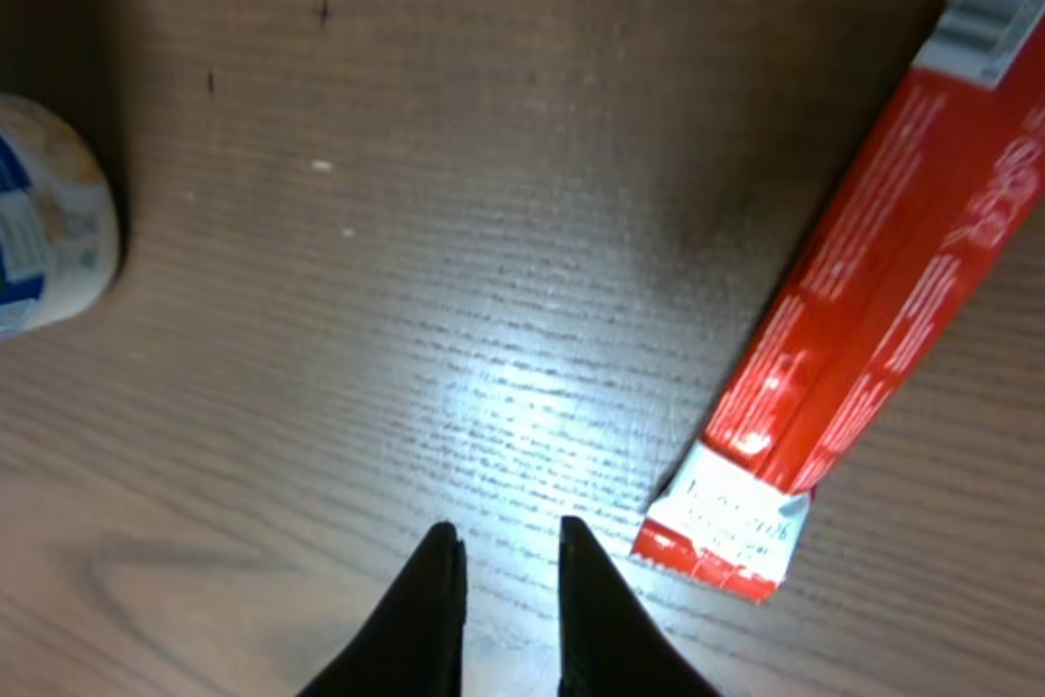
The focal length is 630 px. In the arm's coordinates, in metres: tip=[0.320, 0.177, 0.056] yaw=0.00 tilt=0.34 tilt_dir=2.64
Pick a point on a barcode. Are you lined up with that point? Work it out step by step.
Barcode: pixel (982, 31)
Going straight down, the gripper lands at: (579, 417)
Offset right in the picture ≈ 0.068 m
Offset up in the picture ≈ 0.082 m
Picture right, in the arm's axes = (cos(yaw), sin(yaw)) = (cos(0.00), sin(0.00)) = (1.000, 0.000)
Picture up, in the arm's axes = (-sin(yaw), cos(yaw)) = (0.000, 1.000)
Move = offset right × picture right + offset up × picture up = 0.068 × (1.000, 0.000) + 0.082 × (0.000, 1.000) = (0.068, 0.082) m
Target = tip + move = (0.320, 0.177) + (0.068, 0.082) = (0.388, 0.259) m
Distance to move = √(0.068² + 0.082²) = 0.107 m
Lined up (within 0.02 m)? 0.107 ≥ 0.02, so no
